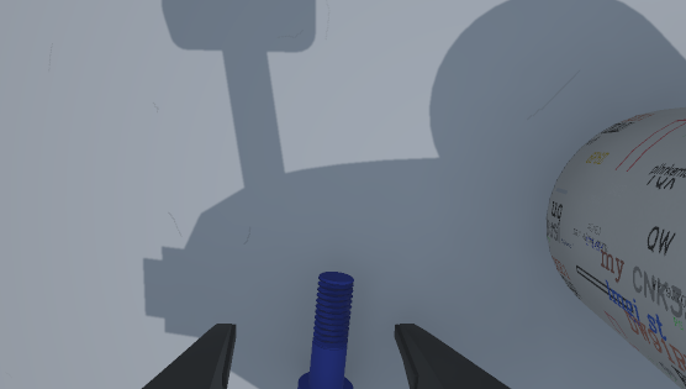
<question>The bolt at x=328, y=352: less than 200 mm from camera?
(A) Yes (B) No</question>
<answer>(A)</answer>
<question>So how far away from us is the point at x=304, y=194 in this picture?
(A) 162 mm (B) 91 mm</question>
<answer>(A)</answer>
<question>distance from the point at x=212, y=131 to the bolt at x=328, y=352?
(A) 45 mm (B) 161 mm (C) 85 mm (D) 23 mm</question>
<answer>(C)</answer>
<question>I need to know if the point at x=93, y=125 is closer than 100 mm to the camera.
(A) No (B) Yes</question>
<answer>(A)</answer>
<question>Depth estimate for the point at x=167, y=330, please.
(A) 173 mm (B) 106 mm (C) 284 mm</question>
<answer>(A)</answer>
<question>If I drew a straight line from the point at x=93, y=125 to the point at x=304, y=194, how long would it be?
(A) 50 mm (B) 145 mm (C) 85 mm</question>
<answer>(C)</answer>
